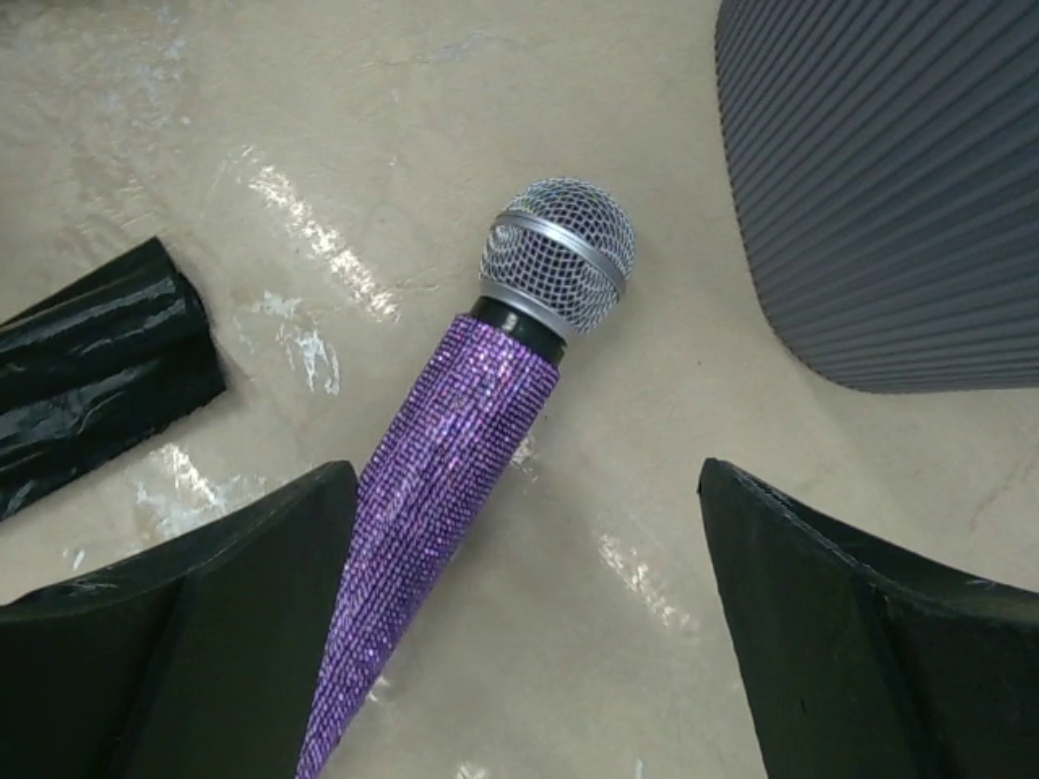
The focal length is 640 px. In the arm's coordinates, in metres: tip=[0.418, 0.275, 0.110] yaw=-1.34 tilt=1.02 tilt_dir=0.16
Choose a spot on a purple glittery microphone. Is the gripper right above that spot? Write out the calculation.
Purple glittery microphone: at (557, 263)
Where the gripper would land: (502, 481)
Error right in the picture ≈ 0.013 m
Error up in the picture ≈ 0.066 m
Picture right, in the arm's axes = (cos(yaw), sin(yaw)) = (cos(-1.34), sin(-1.34)) = (0.229, -0.973)
Picture up, in the arm's axes = (-sin(yaw), cos(yaw)) = (0.973, 0.229)
Move = error right * picture right + error up * picture up = 0.013 * (0.229, -0.973) + 0.066 * (0.973, 0.229) = (0.067, 0.002) m
Goal = tip + move = (0.418, 0.275) + (0.067, 0.002) = (0.485, 0.277) m
Distance to move = sqrt(0.067^2 + 0.002^2) = 0.067 m
Lined up (within 0.02 m)? 0.067 >= 0.02, so no
